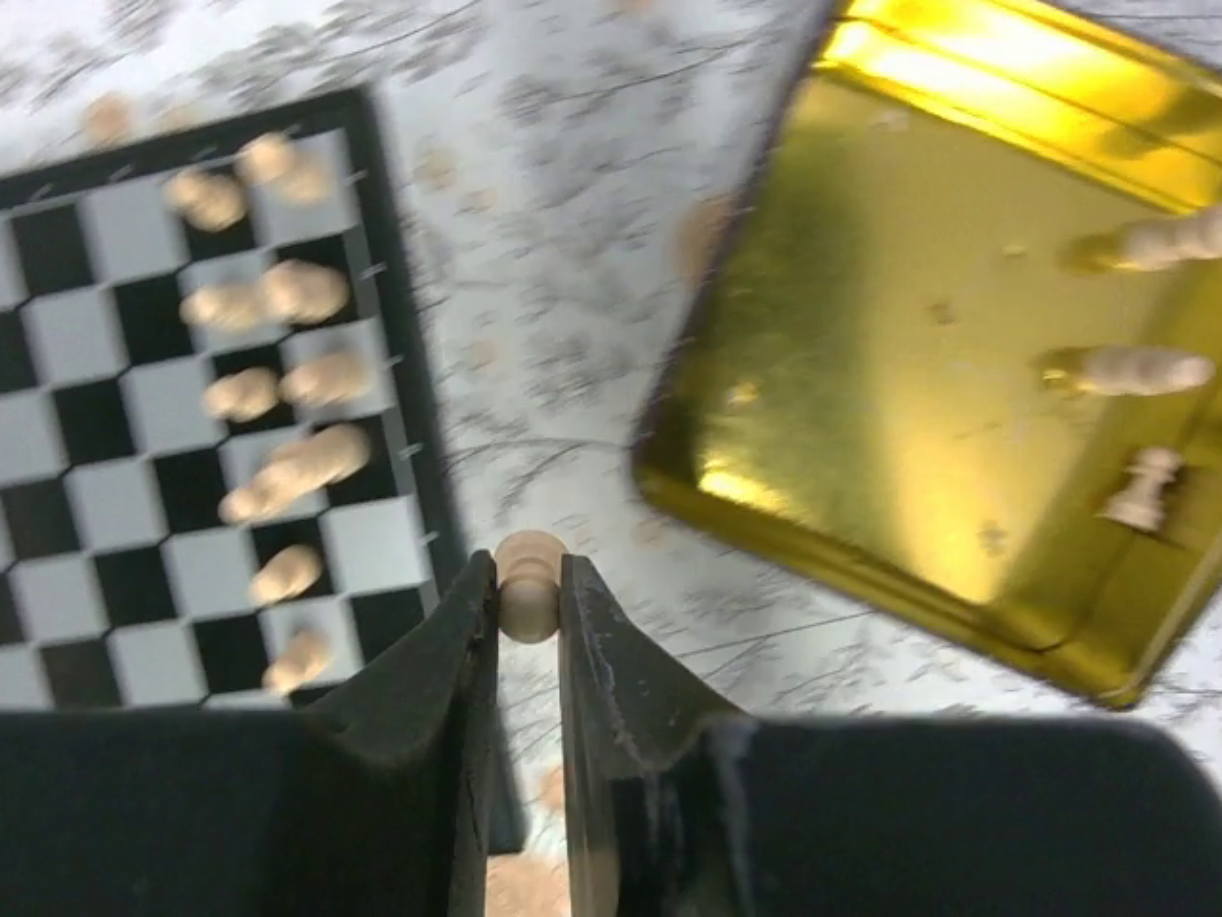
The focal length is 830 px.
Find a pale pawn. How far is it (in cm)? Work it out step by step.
Position in the image: (329, 381)
Opposite edges: (280, 390), (368, 370)
Apparent span = sqrt((368 - 280)**2 + (390 - 370)**2) = 90 px
Physical span ~ 3.0 cm
Distance from the camera = focal length * physical span / apparent span = 830 * 3.0 / 90 = 27.7 cm
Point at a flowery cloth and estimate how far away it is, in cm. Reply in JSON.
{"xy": [571, 106], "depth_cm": 28.7}
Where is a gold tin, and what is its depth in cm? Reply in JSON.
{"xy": [875, 438], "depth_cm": 28.7}
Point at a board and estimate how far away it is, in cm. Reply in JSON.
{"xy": [2, 373], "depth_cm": 30.5}
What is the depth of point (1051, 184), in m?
0.269
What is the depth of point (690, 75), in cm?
28.1
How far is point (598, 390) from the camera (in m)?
0.299
